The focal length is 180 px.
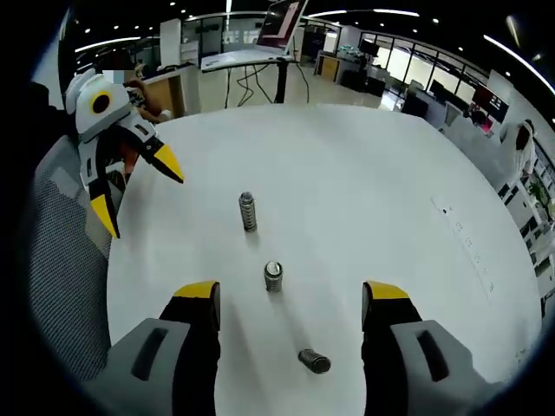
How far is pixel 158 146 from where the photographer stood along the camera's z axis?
170 millimetres

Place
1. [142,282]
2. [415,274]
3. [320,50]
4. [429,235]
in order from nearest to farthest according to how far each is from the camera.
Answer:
[142,282], [415,274], [429,235], [320,50]

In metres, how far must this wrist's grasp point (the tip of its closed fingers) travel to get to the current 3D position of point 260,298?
0.061

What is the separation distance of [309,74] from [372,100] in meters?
2.127

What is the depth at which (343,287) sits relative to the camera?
181 millimetres

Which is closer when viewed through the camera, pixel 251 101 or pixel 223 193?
pixel 223 193

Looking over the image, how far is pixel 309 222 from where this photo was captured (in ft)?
0.772

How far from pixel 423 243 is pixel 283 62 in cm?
57.3

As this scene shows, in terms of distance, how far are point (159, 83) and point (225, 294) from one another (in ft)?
7.216

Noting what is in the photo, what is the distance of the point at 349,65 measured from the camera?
368.2 centimetres

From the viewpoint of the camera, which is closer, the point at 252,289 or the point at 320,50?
the point at 252,289

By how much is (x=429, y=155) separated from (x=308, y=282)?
544 mm

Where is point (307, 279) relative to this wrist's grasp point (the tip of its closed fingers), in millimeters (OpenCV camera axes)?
(20, 19, 60)

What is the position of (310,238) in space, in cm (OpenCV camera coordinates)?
(3.2, 4.1, 22.0)

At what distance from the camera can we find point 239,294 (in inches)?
6.65

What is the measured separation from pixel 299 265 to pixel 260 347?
0.099 meters

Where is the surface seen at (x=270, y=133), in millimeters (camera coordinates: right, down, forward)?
(-31, -158, 381)

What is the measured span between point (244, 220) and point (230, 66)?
0.451 m

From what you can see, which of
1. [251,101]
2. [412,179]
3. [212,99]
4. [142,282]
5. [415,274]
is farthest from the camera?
[212,99]

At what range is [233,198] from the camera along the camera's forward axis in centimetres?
25.2

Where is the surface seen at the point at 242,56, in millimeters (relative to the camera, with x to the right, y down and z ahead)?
(-133, -463, 426)

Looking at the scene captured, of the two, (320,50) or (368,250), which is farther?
(320,50)

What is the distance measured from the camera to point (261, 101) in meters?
2.207

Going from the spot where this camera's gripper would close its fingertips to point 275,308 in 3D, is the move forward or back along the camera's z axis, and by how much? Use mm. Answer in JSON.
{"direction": "forward", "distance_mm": 37}

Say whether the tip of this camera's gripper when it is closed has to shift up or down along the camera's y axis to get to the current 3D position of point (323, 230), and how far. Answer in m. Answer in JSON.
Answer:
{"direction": "up", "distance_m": 0.030}

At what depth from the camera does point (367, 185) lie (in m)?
0.294

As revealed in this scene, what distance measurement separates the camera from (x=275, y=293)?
17.3cm
